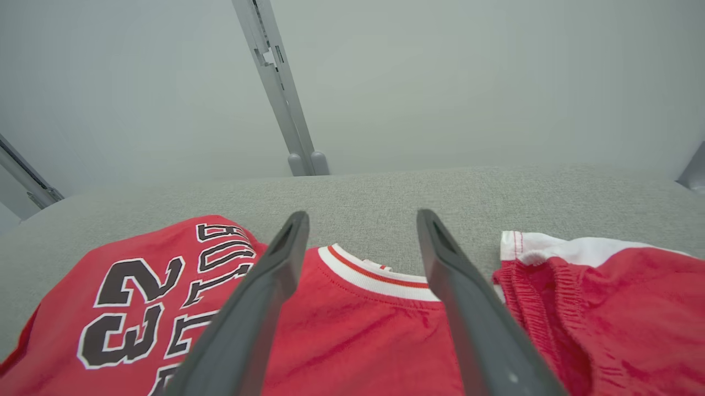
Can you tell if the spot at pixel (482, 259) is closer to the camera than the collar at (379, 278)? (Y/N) N
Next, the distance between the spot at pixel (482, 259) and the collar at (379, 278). 10.5 cm
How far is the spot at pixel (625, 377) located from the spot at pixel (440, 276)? 12.2 cm
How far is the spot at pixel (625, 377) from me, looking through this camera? 11.7 cm
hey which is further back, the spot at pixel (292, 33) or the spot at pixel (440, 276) The spot at pixel (292, 33)
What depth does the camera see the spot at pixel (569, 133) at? 61.3 cm
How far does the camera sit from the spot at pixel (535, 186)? 31.3 cm
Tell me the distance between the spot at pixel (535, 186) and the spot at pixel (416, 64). 38.0 cm
